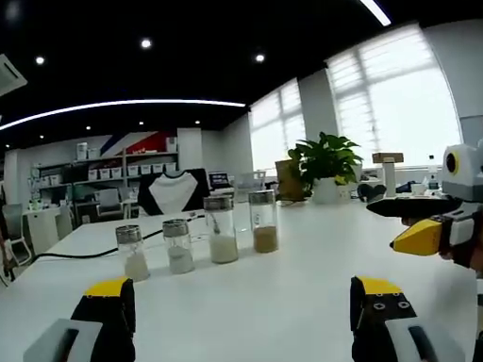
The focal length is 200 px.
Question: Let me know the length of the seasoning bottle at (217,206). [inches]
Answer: 4.7 in

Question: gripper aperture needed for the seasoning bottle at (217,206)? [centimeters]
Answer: 4.6 cm

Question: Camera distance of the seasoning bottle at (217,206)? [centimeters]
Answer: 33.8 cm

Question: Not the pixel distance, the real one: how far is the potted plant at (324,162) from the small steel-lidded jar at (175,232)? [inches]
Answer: 32.6 in

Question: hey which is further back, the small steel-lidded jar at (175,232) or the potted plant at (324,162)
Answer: the potted plant

